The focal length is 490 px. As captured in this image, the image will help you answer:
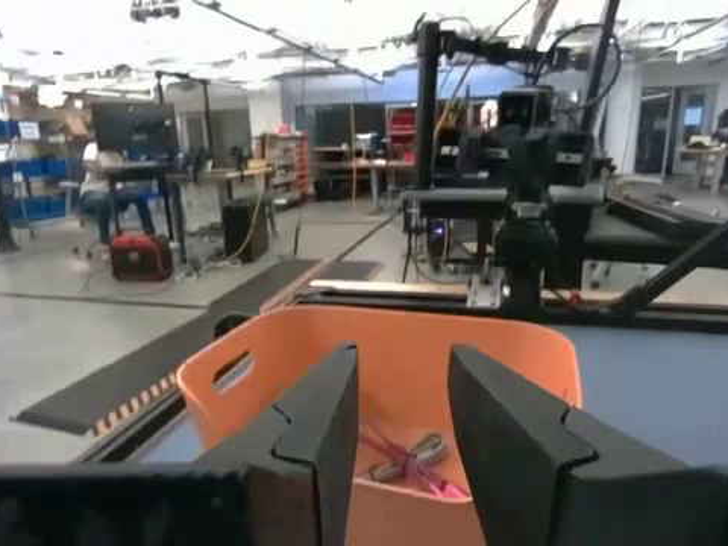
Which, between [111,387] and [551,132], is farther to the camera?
[111,387]

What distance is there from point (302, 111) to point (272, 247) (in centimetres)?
179.1

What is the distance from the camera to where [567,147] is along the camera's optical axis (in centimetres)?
52.9

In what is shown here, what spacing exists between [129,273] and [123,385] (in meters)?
1.643

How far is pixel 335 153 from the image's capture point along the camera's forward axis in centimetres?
486.1

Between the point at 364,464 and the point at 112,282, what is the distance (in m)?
3.242

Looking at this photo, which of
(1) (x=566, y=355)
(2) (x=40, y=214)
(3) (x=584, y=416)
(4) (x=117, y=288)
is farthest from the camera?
(2) (x=40, y=214)

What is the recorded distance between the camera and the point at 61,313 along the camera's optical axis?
2.757 meters

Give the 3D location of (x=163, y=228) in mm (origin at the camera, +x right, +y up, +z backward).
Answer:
(-1606, 357, -3908)

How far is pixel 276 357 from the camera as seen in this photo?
1.551 feet

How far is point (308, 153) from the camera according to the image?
191.03 inches

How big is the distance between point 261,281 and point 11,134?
287.9 centimetres

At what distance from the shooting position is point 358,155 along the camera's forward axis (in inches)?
190.94

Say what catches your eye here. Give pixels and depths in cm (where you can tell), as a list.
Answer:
- bin (251,372): 44.2 cm
- red cable (405,454)

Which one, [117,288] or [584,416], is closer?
[584,416]

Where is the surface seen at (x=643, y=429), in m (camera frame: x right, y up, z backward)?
(0.268, -0.151, -0.467)

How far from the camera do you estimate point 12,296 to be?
304.9cm

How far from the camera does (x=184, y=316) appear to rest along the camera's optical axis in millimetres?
2634
